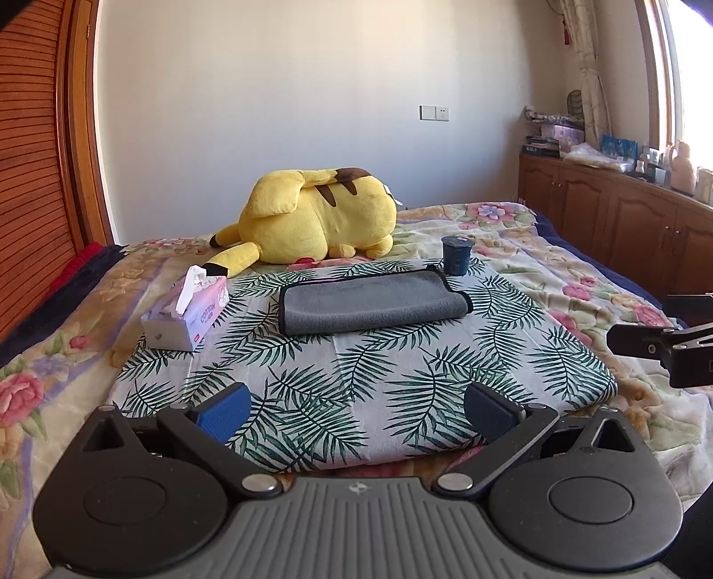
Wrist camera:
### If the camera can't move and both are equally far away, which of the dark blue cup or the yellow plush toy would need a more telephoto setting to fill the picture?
The dark blue cup.

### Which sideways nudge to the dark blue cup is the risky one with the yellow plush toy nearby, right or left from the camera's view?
Left.

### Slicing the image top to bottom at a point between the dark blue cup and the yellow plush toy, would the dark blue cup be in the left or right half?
Right.

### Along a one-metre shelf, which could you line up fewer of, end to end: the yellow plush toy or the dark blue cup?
The yellow plush toy.

